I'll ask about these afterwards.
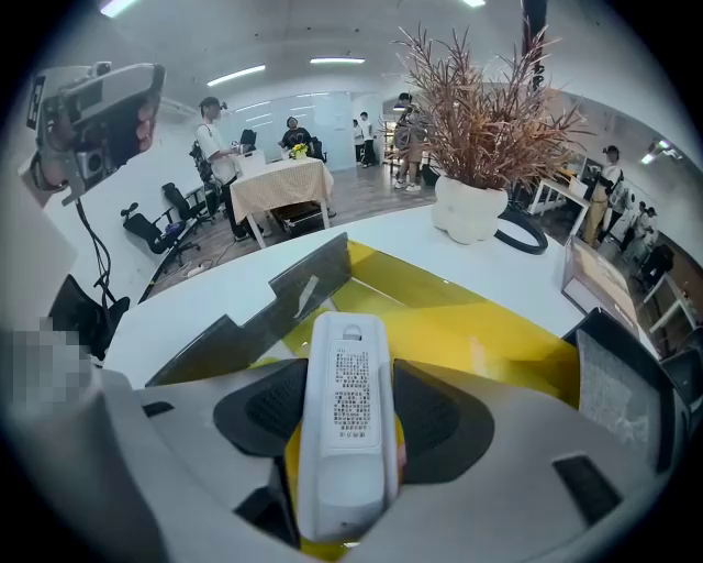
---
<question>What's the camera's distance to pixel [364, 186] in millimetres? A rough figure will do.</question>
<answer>3097</answer>
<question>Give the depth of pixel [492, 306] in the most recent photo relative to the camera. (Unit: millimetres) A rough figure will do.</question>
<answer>89</answer>
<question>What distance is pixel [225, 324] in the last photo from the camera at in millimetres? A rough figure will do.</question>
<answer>93</answer>
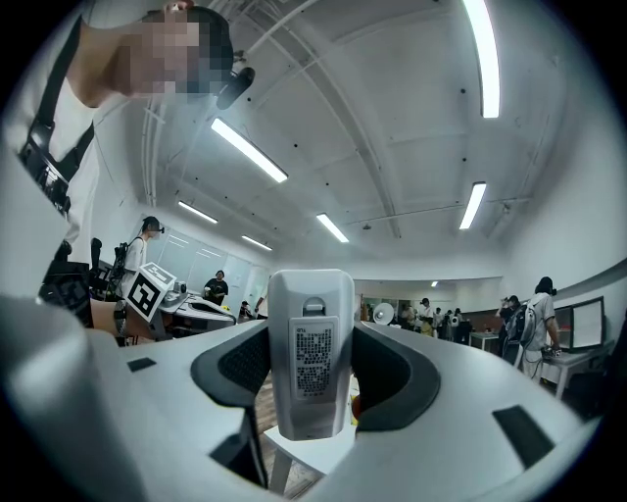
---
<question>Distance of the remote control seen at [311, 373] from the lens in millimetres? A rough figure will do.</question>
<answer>77</answer>
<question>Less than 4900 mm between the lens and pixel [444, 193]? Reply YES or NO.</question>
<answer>YES</answer>
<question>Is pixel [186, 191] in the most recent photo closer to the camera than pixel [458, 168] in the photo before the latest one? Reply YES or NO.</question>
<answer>NO</answer>
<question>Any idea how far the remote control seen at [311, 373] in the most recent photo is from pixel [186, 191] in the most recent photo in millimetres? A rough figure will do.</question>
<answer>6139</answer>
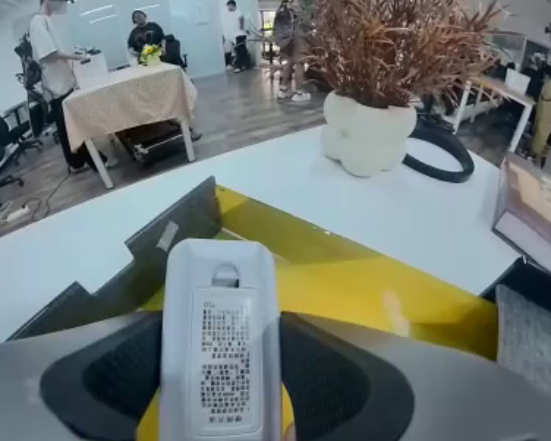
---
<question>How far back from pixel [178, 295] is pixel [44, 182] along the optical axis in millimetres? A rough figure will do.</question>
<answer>1494</answer>
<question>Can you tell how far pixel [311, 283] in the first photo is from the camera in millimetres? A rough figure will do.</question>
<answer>142</answer>
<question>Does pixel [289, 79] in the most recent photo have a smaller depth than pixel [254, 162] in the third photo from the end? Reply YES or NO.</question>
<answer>NO</answer>
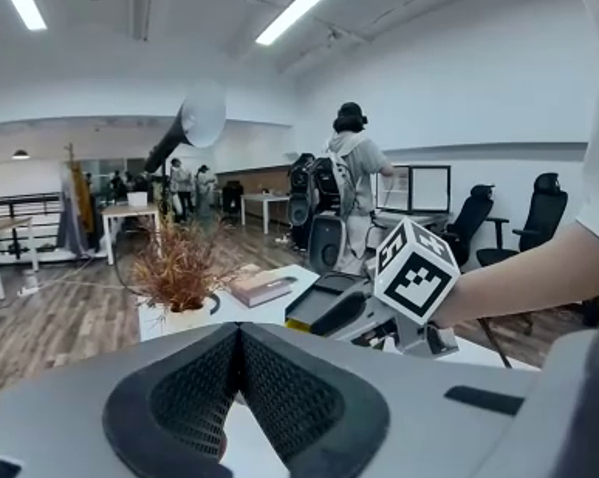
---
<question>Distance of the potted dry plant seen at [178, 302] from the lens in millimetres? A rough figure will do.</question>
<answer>412</answer>
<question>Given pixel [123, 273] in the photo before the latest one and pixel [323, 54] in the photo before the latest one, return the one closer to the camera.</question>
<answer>pixel [123, 273] in the photo before the latest one</answer>
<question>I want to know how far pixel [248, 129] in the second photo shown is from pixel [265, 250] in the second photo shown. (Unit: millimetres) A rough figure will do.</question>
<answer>5200</answer>
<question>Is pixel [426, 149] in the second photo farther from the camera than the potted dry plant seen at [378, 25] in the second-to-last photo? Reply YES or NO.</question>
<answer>YES</answer>
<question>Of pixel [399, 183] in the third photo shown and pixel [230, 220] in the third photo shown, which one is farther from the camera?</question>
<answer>pixel [399, 183] in the third photo shown</answer>
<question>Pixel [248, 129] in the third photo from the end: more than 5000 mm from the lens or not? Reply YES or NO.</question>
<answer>NO</answer>
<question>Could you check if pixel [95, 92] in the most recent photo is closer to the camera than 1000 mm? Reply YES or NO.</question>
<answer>NO</answer>
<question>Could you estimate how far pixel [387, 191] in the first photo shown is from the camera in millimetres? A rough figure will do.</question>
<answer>2749</answer>
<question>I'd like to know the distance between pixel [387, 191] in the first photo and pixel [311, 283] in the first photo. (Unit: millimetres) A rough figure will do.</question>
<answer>3149</answer>
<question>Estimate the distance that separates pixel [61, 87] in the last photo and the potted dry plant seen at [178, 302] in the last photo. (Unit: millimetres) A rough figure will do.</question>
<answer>3741</answer>
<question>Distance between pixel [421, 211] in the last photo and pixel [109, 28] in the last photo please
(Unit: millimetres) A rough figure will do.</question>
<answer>4571</answer>
